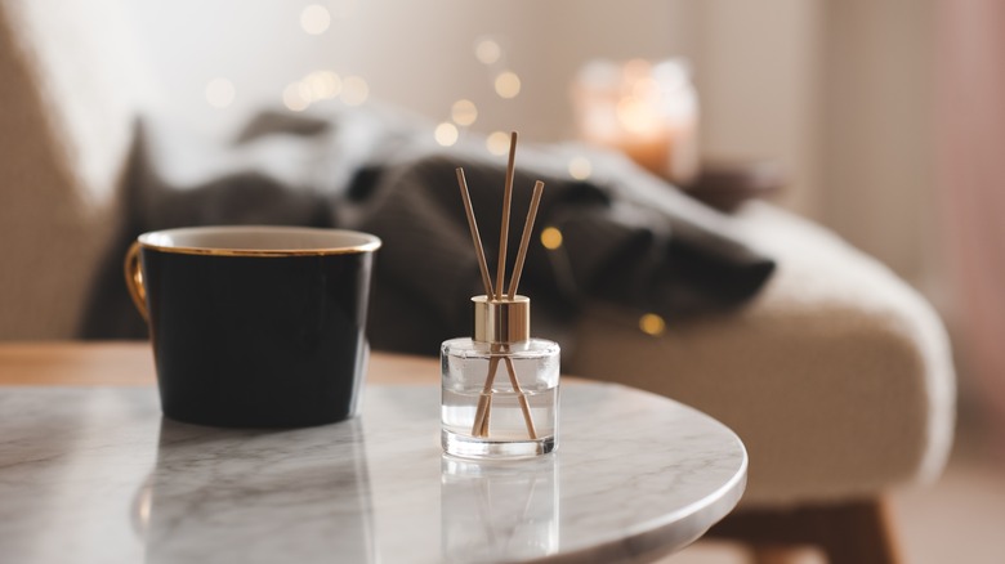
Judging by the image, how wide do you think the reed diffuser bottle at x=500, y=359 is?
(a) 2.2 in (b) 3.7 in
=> a
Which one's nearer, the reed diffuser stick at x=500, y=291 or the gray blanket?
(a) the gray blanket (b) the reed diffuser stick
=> b
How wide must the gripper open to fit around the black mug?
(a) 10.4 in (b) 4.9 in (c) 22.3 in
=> b
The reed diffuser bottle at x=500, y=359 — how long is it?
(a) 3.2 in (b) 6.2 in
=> b
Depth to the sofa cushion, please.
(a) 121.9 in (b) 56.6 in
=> b
